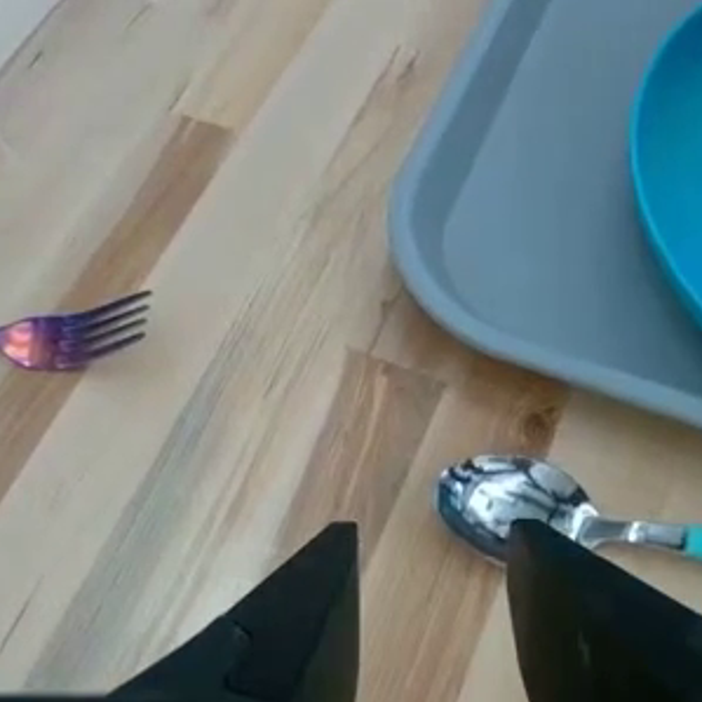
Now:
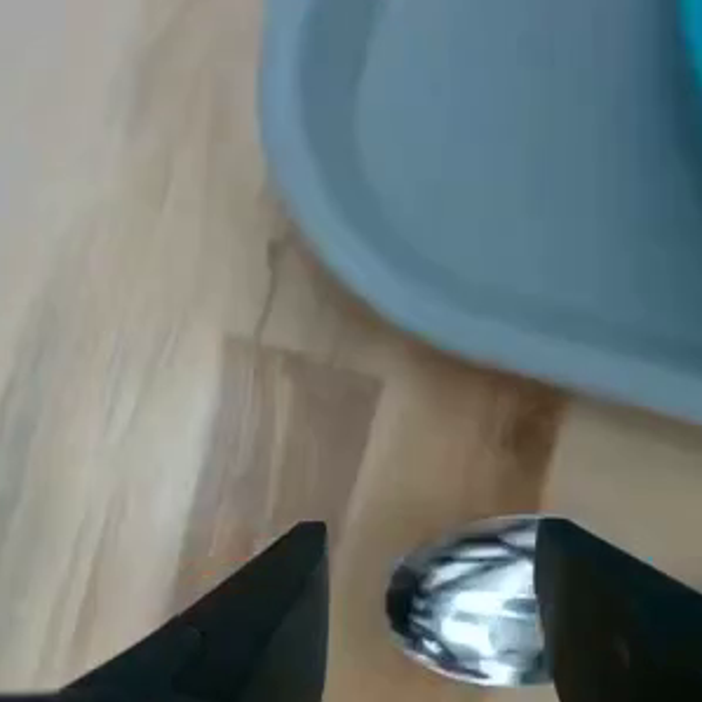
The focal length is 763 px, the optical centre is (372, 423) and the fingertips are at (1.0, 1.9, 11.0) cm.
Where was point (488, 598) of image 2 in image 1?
[503, 486]
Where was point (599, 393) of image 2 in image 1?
[587, 385]
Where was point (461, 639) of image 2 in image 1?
[484, 508]
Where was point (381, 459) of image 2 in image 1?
[439, 429]
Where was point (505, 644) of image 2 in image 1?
[509, 517]
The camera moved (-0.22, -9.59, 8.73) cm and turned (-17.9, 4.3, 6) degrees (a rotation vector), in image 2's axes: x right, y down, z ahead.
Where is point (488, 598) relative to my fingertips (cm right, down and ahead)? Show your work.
Same point in image 1: (503, 486)
Lens distortion: small
Without the rotation = (503, 486) rotated by (17.9, -4.3, -6) degrees = (440, 234)
Parallax in y = 234 - 598 = -364 px
Pixels from centre = 234 - 423 = -189 px
Depth = (focal length * move down - pixels from centre * move ahead) / parallax = (763 * (-9.59) - (-189) * 8.73) / (-364) = (-7317.17 - (-1649.97)) / (-364) = -5667.2 / (-364) = 15.6 cm
Right of the camera = (x - centre x) * depth / focal length = (488 - 372) * 15.6 / 763 = 2.4 cm
Down from the camera = (y - centre y) * depth / focal length = (598 - 423) * 15.6 / 763 = 3.6 cm
Offset = (right, down, depth) - fingertips = (2.4, 3.6, 15.6) - (1.0, 1.9, 11.0) = (1.4, 1.7, 4.6) cm
Would closing now pinch that exact spot? no
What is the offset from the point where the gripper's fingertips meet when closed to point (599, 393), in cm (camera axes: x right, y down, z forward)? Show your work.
Same point in image 1: (587, 385)
Lens distortion: small
Without the rotation = (587, 385) rotated by (17.9, -4.3, -6) degrees = (521, 116)
Parallax in y = 116 - 393 = -277 px
Pixels from centre = 116 - 423 = -307 px
Depth = (focal length * move down - pixels from centre * move ahead) / parallax = (763 * (-9.59) - (-307) * 8.73) / (-277) = (-7317.17 - (-2680.11)) / (-277) = -4637.06 / (-277) = 16.7 cm
Right of the camera = (x - centre x) * depth / focal length = (599 - 372) * 16.7 / 763 = 5.0 cm
Down from the camera = (y - centre y) * depth / focal length = (393 - 423) * 16.7 / 763 = -0.7 cm
Offset = (right, down, depth) - fingertips = (5.0, -0.7, 16.7) - (1.0, 1.9, 11.0) = (4.0, -2.6, 5.7) cm
Would closing now pinch that exact spot? no
